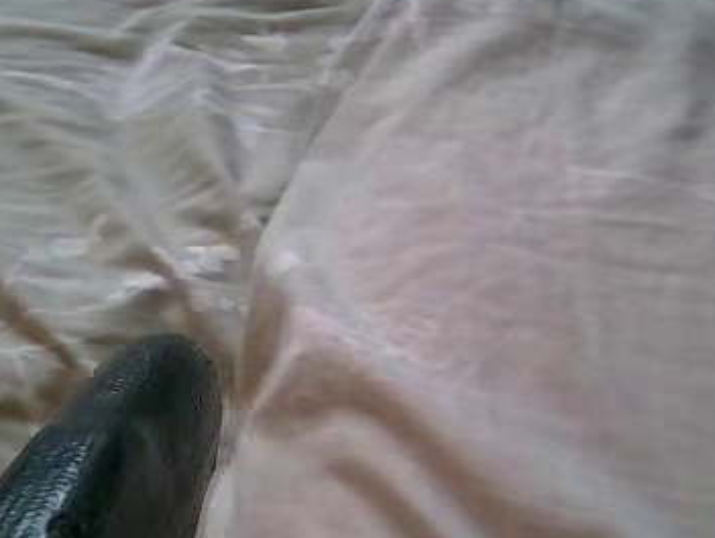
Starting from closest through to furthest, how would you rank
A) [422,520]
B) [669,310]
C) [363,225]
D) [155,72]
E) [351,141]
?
[422,520] → [669,310] → [363,225] → [351,141] → [155,72]

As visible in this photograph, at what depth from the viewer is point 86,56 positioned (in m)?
0.502

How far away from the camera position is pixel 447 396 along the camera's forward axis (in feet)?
0.840

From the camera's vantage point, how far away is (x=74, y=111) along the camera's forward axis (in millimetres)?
470

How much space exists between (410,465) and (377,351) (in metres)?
0.042

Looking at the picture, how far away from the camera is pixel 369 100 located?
380 mm

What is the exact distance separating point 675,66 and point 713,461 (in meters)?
0.201

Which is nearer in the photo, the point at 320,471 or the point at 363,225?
the point at 320,471

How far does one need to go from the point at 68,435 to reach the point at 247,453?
0.631 ft

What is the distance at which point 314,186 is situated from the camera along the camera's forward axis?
353mm

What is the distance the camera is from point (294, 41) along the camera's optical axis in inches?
20.88

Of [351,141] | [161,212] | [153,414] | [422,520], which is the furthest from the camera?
[161,212]

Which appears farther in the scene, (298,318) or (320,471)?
(298,318)

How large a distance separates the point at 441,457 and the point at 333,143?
0.178 meters

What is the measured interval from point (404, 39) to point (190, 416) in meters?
0.331

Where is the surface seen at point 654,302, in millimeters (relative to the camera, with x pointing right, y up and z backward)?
(107, -12, -284)

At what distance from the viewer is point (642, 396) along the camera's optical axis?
0.258 meters

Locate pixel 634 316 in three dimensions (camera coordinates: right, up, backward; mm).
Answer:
(98, -17, -280)

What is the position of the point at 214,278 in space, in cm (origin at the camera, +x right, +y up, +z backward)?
(-6.6, -0.5, -39.1)

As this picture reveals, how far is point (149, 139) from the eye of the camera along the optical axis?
1.506 feet

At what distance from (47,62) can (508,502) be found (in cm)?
39.1

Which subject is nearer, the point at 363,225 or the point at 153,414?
the point at 153,414

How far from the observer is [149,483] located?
77mm
